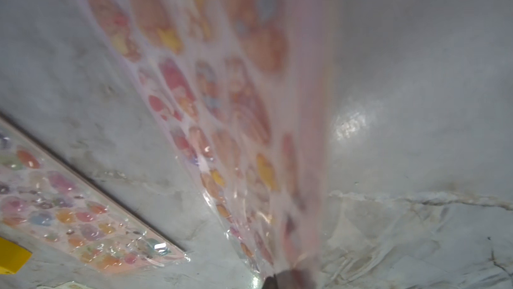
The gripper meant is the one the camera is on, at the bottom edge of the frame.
pre-approach end effector alignment for the sticker sheet at (41, 200): 149 mm left / 13 mm up
the sticker sheet at (41, 200) forward separation from fingertips along the gripper's pointing direction: 42 mm
